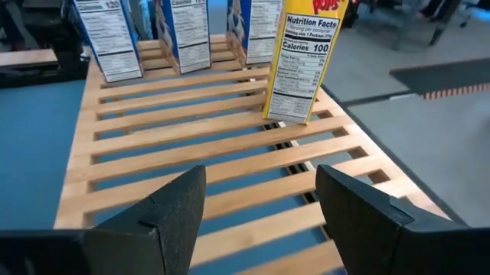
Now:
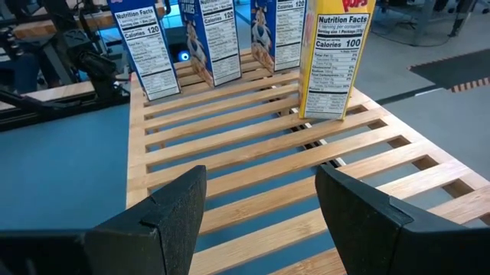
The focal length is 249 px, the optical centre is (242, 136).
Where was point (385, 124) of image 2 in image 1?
[347, 133]
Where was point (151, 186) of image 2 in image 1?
[93, 180]
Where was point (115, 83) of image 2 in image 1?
[83, 55]
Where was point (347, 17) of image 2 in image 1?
[316, 20]
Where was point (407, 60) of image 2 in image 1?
[387, 63]
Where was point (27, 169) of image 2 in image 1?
out of view
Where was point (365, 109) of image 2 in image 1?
[330, 115]
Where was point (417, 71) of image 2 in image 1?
[395, 75]
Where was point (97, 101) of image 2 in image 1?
[60, 73]
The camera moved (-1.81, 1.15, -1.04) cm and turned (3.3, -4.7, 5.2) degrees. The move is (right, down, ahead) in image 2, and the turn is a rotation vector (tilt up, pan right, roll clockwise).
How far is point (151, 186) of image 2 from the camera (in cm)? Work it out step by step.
Match in image 1: (93, 180)
Lens distortion: small
Corrected for the turn = (93, 180) rotated by (-3.3, 4.7, -5.2) degrees = (123, 205)
Parallax in x = 123 − 151 = -28 px
Pixels from centre = 123 − 242 = -119 px
Depth = (focal length × move right − pixels from centre × move ahead) ÷ parallax = (249 × (-1.81) − (-119) × (-1.04)) ÷ (-28) = (-450.69 − 123.76) ÷ (-28) = -574.45 ÷ (-28) = 20.5 cm
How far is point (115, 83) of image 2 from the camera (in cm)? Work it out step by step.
Match in image 1: (83, 55)
Lens distortion: small
Corrected for the turn = (83, 55) rotated by (-3.3, 4.7, -5.2) degrees = (107, 87)
Parallax in x = 107 − 115 = -8 px, too small to triangulate
Depth ≈ 61.3 cm
